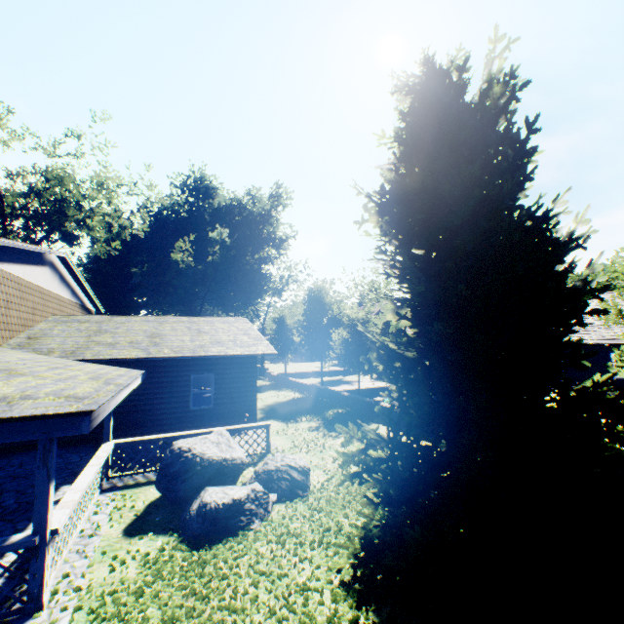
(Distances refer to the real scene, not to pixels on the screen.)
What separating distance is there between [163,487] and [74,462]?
5593 millimetres

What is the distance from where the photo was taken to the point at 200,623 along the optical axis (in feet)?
14.1

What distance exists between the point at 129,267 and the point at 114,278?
8.83 ft

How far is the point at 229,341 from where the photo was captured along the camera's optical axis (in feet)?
51.1

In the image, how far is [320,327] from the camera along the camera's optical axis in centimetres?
2405

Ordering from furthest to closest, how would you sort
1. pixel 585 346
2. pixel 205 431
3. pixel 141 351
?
1. pixel 585 346
2. pixel 141 351
3. pixel 205 431

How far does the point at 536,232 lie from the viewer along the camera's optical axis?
4.48m

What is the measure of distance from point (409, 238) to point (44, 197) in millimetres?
36075

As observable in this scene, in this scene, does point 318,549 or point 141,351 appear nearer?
point 318,549

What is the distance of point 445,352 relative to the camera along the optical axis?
4863mm

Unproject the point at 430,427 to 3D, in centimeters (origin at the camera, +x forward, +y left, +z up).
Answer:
(452, -172, -168)

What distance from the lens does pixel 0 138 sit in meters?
25.6

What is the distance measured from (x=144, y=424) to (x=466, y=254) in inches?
562

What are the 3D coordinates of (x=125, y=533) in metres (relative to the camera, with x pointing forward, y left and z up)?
(6.52, 3.90, -4.64)

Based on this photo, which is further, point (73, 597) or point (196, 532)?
point (196, 532)

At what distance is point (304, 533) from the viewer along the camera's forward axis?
20.8 feet

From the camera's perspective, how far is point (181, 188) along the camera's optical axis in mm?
57219

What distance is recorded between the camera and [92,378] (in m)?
7.65

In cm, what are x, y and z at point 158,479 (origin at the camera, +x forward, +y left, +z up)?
(768, 378, -412)

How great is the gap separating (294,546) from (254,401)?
999 cm

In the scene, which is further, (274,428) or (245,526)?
(274,428)

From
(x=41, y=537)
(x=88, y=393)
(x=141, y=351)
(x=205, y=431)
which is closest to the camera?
(x=41, y=537)

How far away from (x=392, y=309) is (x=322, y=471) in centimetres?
592
